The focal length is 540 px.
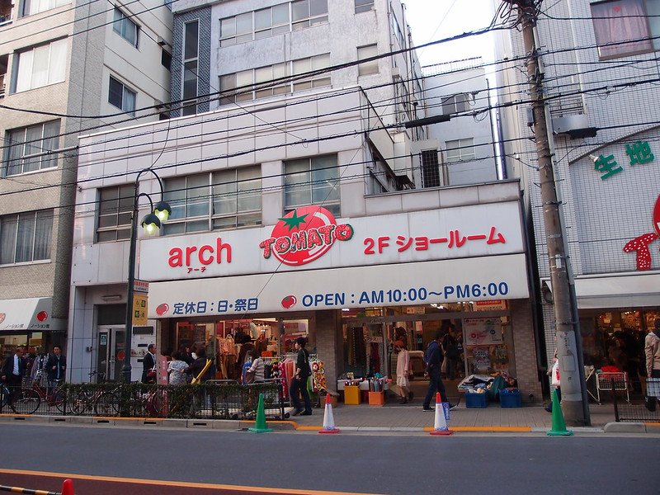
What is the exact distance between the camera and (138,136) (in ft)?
62.0

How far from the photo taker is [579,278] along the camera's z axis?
528 inches

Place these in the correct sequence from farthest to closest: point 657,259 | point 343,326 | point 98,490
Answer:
point 343,326 → point 657,259 → point 98,490

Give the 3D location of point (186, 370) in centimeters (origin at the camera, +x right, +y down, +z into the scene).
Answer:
(-370, 318, 1391)

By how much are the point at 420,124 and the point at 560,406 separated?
692cm

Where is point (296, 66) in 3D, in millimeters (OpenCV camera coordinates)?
(-1540, -8344, 24828)

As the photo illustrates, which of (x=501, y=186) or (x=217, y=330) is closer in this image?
(x=501, y=186)

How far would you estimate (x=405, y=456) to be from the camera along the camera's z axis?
318 inches

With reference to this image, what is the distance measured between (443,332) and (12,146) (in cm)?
1818

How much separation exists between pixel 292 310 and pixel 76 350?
8.81 metres

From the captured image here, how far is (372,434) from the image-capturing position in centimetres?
1063

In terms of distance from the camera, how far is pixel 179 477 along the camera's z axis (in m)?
7.18

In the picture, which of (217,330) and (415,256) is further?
(217,330)

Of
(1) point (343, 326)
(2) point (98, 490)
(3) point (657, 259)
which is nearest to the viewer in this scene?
(2) point (98, 490)

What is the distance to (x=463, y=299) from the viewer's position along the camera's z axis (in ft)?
45.0

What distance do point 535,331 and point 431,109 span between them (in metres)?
19.2

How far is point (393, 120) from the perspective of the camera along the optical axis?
72.3 ft

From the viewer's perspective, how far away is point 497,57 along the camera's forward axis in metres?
27.9

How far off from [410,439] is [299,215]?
818 cm

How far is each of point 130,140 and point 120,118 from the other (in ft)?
17.7

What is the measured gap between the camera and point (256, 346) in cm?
1725

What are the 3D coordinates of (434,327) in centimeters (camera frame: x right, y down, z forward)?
(304, 235, 1572)

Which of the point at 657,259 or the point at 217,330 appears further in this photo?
the point at 217,330
